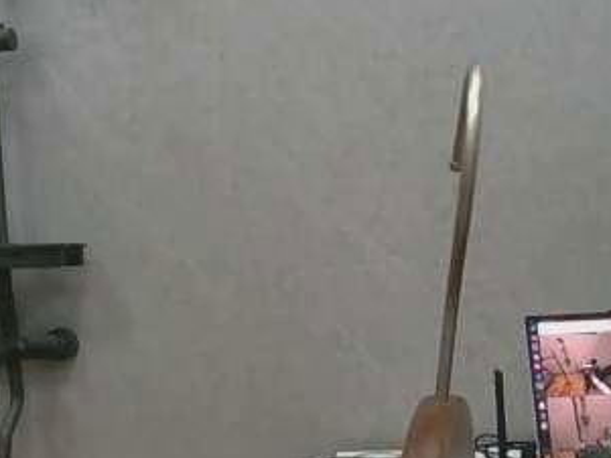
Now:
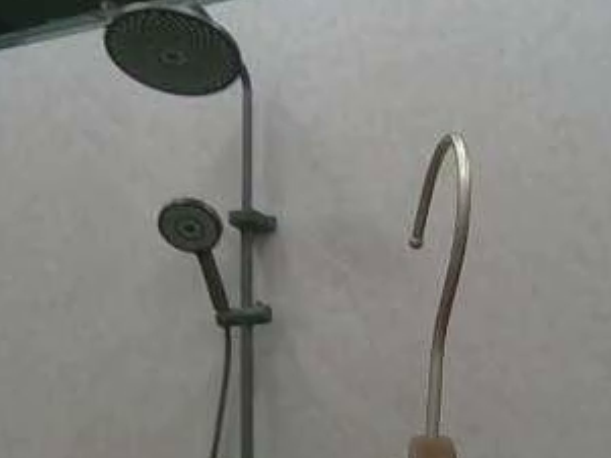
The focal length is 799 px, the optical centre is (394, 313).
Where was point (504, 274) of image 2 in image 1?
[282, 6]
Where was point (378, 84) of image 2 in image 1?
out of view
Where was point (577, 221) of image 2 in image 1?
out of view
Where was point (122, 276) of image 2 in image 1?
out of view
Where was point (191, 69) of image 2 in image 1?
out of view
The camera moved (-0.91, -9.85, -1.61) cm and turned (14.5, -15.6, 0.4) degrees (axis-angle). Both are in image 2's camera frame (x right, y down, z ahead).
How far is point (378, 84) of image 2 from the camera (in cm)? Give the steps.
In image 1: out of view, so can't triangulate
Depth ≈ 161.7 cm
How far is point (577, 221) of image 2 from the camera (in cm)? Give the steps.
In image 1: out of view, so can't triangulate
Depth ≈ 145.8 cm
